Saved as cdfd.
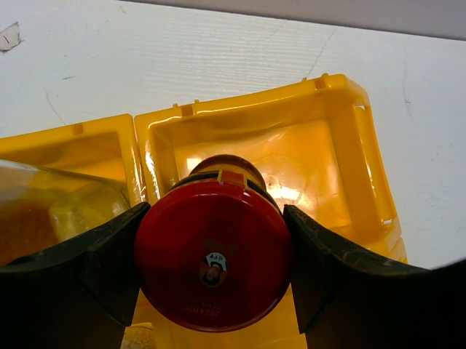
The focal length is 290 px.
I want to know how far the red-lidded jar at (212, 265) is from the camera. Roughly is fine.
4 inches.
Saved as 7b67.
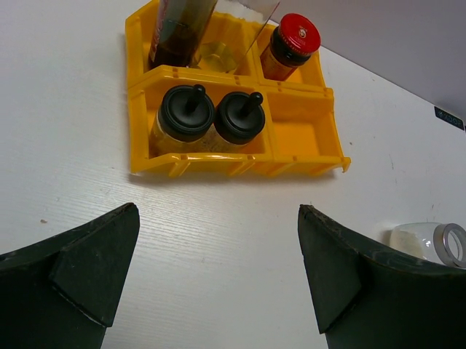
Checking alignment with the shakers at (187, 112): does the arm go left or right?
Left.
